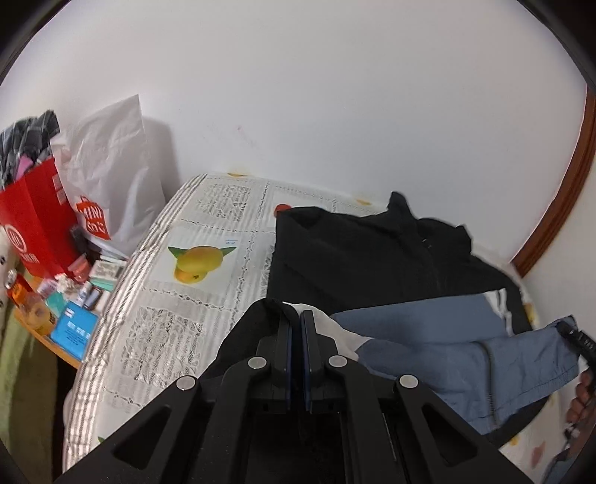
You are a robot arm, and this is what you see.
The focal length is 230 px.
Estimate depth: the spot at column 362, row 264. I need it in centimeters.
I'd say 27.9 cm.
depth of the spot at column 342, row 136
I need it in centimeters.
34.4 cm.
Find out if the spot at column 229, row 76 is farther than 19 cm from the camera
Yep.
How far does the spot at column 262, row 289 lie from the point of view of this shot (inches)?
I'd estimate 9.7 in.
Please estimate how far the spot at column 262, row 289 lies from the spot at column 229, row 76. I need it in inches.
Roughly 13.3 in.
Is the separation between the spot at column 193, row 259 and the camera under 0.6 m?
Yep.
